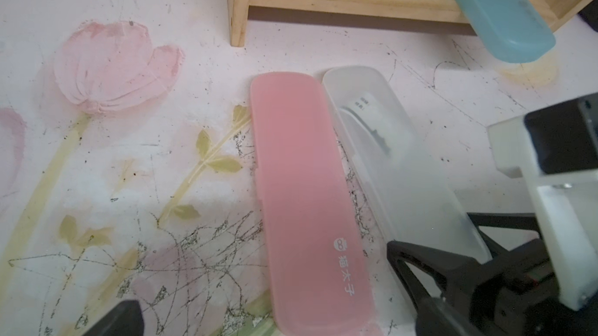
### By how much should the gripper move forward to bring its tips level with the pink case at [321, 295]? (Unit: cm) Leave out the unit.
8.0

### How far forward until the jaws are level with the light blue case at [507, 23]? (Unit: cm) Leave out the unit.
25.2

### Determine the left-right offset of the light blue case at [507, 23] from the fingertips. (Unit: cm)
right: 22.8

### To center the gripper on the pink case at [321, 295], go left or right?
right

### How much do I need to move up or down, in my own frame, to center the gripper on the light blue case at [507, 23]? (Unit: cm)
up: 6.2

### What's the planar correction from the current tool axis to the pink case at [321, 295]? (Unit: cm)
right: 3.0 / down: 9.3

